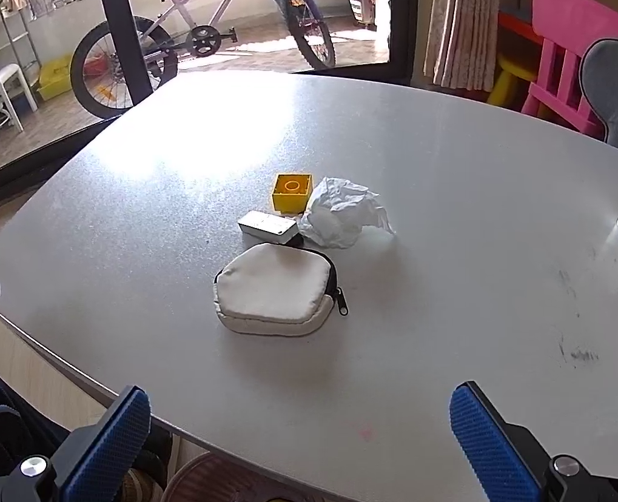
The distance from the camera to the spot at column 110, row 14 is 976 mm.
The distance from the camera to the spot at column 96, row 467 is 67 mm.
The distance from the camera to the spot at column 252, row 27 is 2483 mm.
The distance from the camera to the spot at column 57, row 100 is 2046 mm.
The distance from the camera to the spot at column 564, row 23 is 734 mm.
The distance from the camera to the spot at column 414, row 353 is 235 mm.
